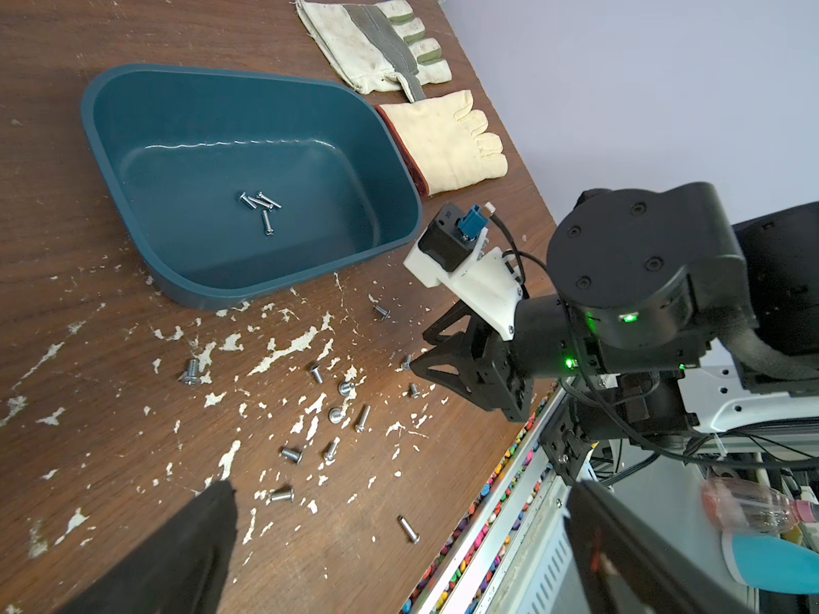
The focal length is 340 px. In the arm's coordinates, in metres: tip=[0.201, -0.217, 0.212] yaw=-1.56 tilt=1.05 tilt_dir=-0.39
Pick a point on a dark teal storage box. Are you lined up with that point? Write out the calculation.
Dark teal storage box: at (197, 135)
Where the gripper would land if lowered vertically: (237, 489)
Error right in the picture ≈ -0.086 m
Error up in the picture ≈ 0.254 m
Picture right, in the arm's axes = (cos(yaw), sin(yaw)) = (cos(-1.56), sin(-1.56)) = (0.011, -1.000)
Picture up, in the arm's axes = (-sin(yaw), cos(yaw)) = (1.000, 0.011)
Move = error right * picture right + error up * picture up = -0.086 * (0.011, -1.000) + 0.254 * (1.000, 0.011) = (0.253, 0.089) m
Target = tip + move = (0.201, -0.217) + (0.253, 0.089) = (0.454, -0.128) m
Length of the move = sqrt(0.253^2 + 0.089^2) = 0.268 m
Lined up (within 0.02 m)? 0.268 >= 0.02, so no
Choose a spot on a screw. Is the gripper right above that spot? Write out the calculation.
Screw: at (190, 378)
Where the gripper would land if lowered vertically: (237, 489)
Error right in the picture ≈ -0.045 m
Error up in the picture ≈ 0.066 m
Picture right, in the arm's axes = (cos(yaw), sin(yaw)) = (cos(-1.56), sin(-1.56)) = (0.011, -1.000)
Picture up, in the arm's axes = (-sin(yaw), cos(yaw)) = (1.000, 0.011)
Move = error right * picture right + error up * picture up = -0.045 * (0.011, -1.000) + 0.066 * (1.000, 0.011) = (0.066, 0.046) m
Target = tip + move = (0.201, -0.217) + (0.066, 0.046) = (0.267, -0.171) m
Length of the move = sqrt(0.066^2 + 0.046^2) = 0.080 m
Lined up (within 0.02 m)? 0.080 >= 0.02, so no
